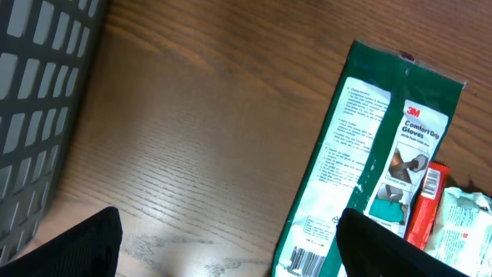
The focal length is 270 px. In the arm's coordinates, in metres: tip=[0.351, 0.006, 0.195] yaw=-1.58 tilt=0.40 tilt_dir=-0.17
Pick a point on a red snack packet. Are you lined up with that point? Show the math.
Red snack packet: at (428, 201)
Spot straight below the gripper: (214, 145)
Offset right in the image: about 0.241 m
Offset up in the image: about -0.063 m
Image right, in the arm's axes = (cos(yaw), sin(yaw)) = (cos(-1.58), sin(-1.58)) = (-0.009, -1.000)
Image up, in the arm's axes = (-sin(yaw), cos(yaw)) = (1.000, -0.009)
Move = offset right * image right + offset up * image up = 0.241 * (-0.009, -1.000) + (-0.063) * (1.000, -0.009) = (-0.065, -0.240) m
Target = tip + move = (0.351, 0.006) + (-0.065, -0.240) = (0.286, -0.234) m
Length of the move = sqrt((-0.065)^2 + (-0.240)^2) = 0.249 m
Lined up (within 0.02 m)? 0.249 >= 0.02, so no
